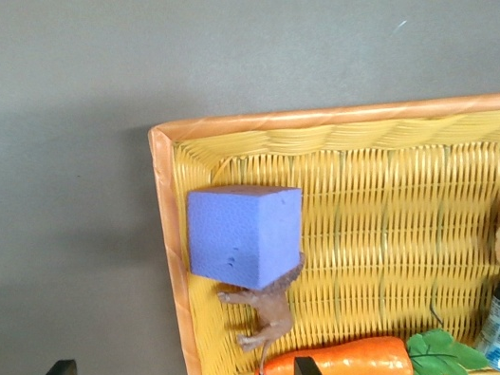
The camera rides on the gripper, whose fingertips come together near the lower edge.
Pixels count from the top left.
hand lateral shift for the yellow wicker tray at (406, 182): 179 millimetres right
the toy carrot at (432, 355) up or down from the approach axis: Down
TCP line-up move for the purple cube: 33 millimetres right, 52 millimetres up
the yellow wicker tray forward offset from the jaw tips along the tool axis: 157 millimetres
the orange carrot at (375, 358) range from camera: 335 millimetres
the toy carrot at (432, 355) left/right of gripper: Right
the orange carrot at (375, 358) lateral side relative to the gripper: Right
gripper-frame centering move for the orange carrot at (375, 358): 162 millimetres right, 78 millimetres down
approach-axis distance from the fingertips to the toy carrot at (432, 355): 155 millimetres
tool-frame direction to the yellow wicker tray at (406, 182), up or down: Up
